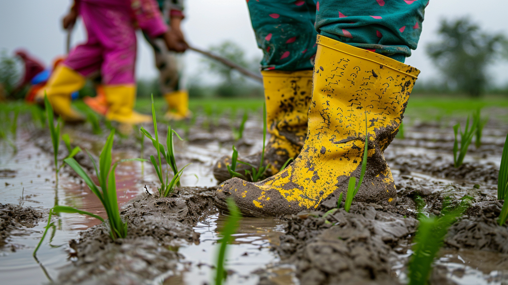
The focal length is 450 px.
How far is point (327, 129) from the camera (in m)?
0.80
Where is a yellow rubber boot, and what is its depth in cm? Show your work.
Location: (337, 134)
Opposite edges: (275, 214), (394, 60)
Size in pixels = √((394 − 275)² + (214 − 60)²) = 195 px
Real size ≈ 33.9 cm
Distance = focal length × real size / size in pixels = 450 × 33.9 / 195 = 78.2 cm
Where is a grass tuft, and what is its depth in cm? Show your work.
Location: (105, 185)
Opposite edges: (107, 136), (118, 237)
Size in pixels = √((118 − 107)² + (237 − 136)²) = 102 px
Real size ≈ 13.9 cm
Distance = focal length × real size / size in pixels = 450 × 13.9 / 102 = 61.3 cm
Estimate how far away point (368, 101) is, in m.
0.77
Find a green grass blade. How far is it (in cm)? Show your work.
Location: (364, 158)
Opposite edges: (354, 195), (366, 113)
Size in pixels = √((366 − 354)² + (195 − 113)²) = 83 px
Real size ≈ 12.9 cm
Distance = focal length × real size / size in pixels = 450 × 12.9 / 83 = 69.9 cm
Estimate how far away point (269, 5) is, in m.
0.98
